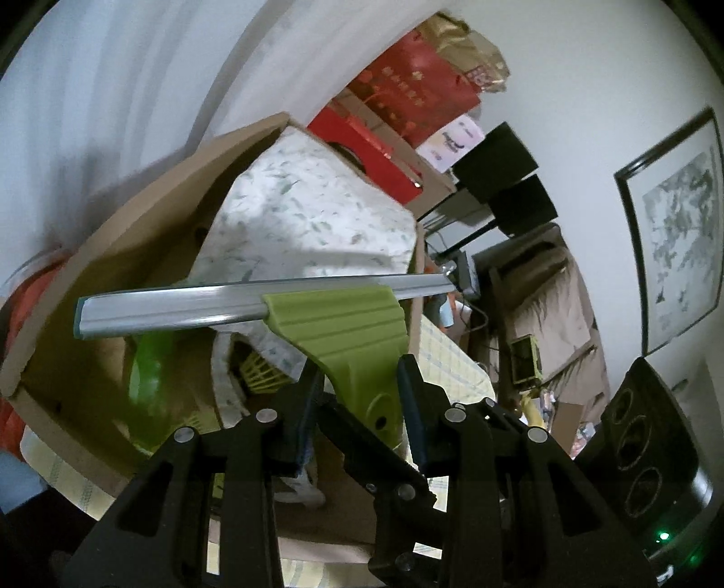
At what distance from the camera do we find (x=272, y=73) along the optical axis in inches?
6.98

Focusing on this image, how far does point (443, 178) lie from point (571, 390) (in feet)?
4.717

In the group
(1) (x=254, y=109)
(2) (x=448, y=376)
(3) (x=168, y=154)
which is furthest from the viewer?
(2) (x=448, y=376)

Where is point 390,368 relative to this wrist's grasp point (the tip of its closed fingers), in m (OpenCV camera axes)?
(0.014, 0.002, -0.002)

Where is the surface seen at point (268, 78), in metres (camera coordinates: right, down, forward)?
(-0.080, -0.185, 0.181)

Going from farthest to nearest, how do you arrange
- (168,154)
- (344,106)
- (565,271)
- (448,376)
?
1. (565,271)
2. (344,106)
3. (448,376)
4. (168,154)

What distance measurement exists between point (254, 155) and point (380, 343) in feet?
0.830

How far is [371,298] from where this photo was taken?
0.481 feet

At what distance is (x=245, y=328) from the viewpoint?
7.04 inches

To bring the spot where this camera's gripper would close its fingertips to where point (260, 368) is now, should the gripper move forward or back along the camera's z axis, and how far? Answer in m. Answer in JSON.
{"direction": "forward", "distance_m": 0.061}

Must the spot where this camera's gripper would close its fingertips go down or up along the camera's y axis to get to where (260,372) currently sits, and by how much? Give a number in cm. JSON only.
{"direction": "down", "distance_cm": 2.5}

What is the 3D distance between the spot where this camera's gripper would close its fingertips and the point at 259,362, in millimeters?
100

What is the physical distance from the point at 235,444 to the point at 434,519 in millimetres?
70

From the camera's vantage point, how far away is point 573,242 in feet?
3.272

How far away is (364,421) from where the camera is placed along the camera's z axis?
0.114m

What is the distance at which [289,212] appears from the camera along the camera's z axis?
206 millimetres

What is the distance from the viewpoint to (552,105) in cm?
64.2

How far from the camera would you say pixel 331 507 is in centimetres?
16.0

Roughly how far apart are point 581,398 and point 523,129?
1.576 m

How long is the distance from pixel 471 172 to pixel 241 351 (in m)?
0.747

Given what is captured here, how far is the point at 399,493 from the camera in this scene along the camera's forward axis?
0.079m

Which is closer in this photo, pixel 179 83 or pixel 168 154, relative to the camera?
pixel 179 83

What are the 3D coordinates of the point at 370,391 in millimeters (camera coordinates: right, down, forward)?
(5, 44, 118)

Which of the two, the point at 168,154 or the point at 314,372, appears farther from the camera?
the point at 168,154

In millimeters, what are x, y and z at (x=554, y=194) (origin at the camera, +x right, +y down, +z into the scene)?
(797, -396, 888)

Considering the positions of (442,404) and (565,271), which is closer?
(442,404)

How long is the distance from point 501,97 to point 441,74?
0.447 m
